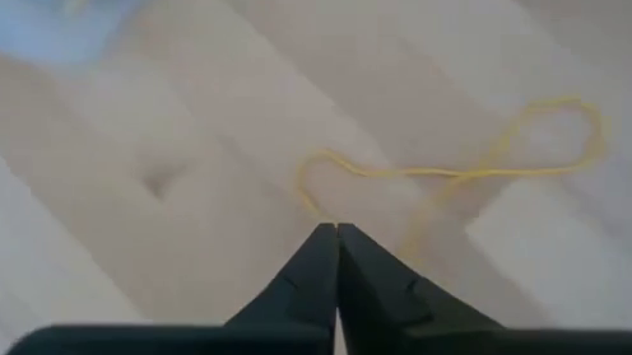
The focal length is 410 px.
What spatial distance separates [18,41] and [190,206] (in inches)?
5.07

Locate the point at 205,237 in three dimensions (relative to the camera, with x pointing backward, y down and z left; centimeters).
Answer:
(-20.3, 3.0, 5.5)

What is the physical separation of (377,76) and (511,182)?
79 millimetres

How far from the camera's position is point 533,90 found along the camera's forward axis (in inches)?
7.70

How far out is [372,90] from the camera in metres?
0.200

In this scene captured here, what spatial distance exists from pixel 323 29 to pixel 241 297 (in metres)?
0.136

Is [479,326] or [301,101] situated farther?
[301,101]

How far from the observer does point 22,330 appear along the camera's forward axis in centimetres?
20.7

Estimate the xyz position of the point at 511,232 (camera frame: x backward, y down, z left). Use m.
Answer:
(-0.195, 0.025, -0.090)

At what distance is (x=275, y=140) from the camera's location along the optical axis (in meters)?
0.202

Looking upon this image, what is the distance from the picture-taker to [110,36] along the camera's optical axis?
207 millimetres

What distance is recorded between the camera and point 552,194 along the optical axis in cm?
19.4

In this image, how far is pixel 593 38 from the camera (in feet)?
0.638

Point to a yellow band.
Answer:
[306,196]

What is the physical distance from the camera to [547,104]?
0.195 meters

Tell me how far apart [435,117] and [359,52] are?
0.047 m

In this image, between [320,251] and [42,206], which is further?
[42,206]

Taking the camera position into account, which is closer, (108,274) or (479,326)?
(479,326)
